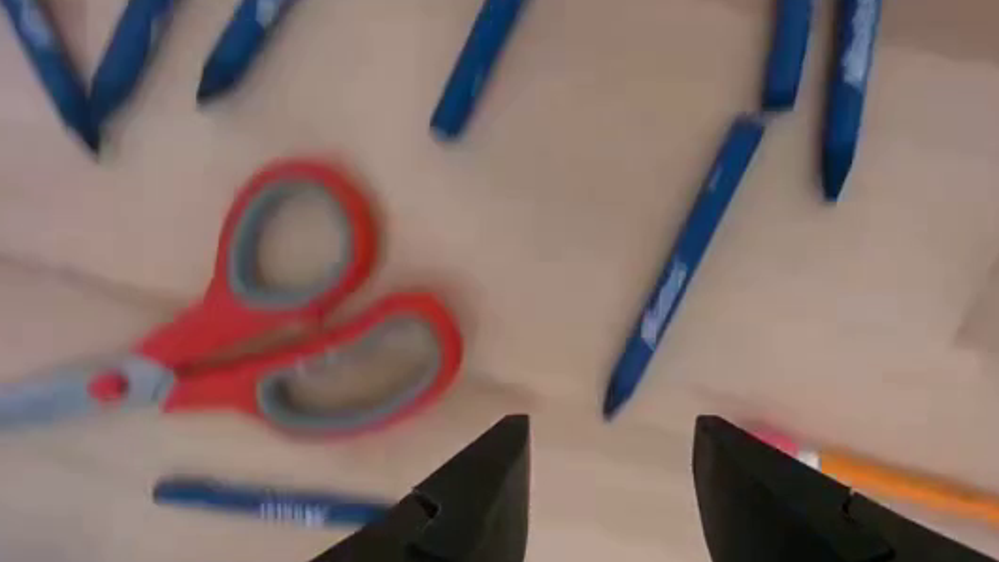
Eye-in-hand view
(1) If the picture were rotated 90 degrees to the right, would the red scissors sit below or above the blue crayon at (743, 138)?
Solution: above
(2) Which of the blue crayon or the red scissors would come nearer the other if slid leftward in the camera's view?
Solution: the blue crayon
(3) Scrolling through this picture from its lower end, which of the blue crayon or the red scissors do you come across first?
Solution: the red scissors
